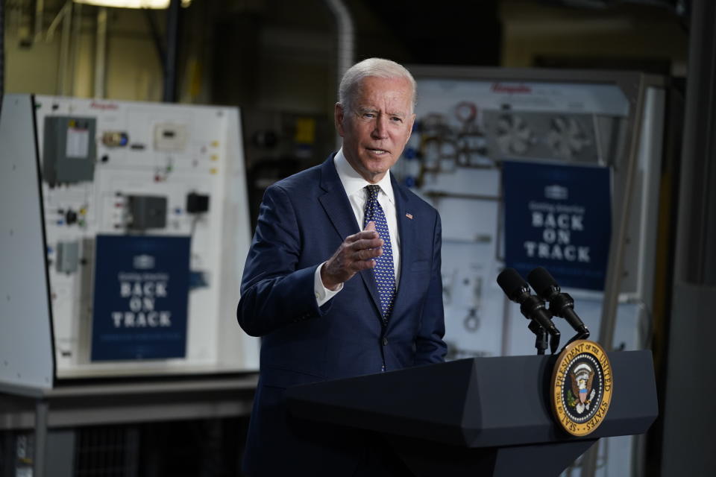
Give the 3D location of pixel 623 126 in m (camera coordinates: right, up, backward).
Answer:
(1.15, 0.49, -8.43)

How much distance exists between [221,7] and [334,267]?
13771 mm

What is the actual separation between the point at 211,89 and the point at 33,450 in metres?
8.91

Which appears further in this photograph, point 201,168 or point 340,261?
point 201,168

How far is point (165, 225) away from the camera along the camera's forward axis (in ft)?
29.0

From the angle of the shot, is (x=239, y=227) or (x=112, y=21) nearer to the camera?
(x=239, y=227)

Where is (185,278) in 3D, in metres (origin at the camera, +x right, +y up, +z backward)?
(-0.79, -0.18, -8.87)

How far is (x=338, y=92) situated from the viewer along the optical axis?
4.29 metres

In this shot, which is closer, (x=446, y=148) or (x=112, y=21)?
(x=446, y=148)

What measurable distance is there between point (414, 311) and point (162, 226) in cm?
464

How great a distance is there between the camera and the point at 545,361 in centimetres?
332

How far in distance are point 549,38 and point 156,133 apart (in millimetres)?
6566

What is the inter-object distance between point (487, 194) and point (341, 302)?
5145mm

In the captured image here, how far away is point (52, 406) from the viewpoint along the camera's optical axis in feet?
27.4

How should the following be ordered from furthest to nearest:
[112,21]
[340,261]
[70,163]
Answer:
1. [112,21]
2. [70,163]
3. [340,261]

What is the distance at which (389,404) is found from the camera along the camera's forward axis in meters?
3.37

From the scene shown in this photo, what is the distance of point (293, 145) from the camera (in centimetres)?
1234

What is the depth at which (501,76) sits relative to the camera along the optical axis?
8805 mm

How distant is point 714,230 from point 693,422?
0.72 m

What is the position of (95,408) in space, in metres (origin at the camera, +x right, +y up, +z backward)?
(-1.15, -0.75, -8.52)

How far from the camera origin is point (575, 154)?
864 centimetres

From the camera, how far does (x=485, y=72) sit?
8820 millimetres

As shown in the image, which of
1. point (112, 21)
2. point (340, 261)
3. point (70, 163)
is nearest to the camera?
point (340, 261)
